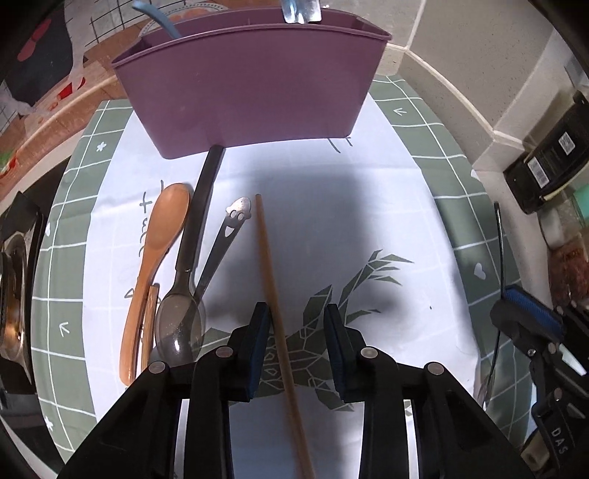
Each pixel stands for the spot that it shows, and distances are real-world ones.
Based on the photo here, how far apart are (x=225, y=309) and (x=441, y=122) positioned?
309 mm

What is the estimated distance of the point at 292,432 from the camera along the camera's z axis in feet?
0.33

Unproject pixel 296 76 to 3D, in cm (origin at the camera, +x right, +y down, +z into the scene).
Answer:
(0.1, -11.3, 11.7)

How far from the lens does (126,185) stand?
0.497 feet

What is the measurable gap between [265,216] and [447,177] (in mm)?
176

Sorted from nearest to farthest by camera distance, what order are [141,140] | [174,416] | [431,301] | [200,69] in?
[174,416] → [200,69] → [431,301] → [141,140]

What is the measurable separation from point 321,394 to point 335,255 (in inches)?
3.42

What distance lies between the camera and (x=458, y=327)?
0.421ft

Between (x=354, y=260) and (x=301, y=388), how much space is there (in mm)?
86

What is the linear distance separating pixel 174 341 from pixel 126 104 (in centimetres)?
29.5

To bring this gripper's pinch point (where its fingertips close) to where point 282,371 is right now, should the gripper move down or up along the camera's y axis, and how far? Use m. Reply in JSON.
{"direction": "down", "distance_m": 0.035}

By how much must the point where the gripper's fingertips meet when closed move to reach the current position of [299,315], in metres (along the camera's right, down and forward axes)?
(0.003, 0.004, -0.002)

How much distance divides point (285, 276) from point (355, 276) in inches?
1.73

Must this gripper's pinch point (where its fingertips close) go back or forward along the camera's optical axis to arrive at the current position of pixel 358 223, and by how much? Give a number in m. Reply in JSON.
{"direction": "forward", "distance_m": 0.022}

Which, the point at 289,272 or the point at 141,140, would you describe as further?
the point at 141,140

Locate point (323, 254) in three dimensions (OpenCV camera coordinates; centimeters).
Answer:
(1.8, 0.3, 14.3)

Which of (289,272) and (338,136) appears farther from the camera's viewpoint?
(338,136)

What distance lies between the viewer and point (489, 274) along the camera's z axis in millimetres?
142

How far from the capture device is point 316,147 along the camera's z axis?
0.18m

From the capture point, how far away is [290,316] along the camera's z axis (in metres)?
0.13

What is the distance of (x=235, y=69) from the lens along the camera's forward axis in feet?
0.34

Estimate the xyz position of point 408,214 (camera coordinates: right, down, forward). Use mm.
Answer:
(87, -26, 158)

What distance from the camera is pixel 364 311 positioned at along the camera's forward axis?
0.13m

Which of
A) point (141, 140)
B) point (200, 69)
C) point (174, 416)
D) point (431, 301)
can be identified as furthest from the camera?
point (141, 140)

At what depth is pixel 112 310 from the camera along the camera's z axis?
0.384ft

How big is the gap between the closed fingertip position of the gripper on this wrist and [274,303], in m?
0.01

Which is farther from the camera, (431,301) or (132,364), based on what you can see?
(431,301)
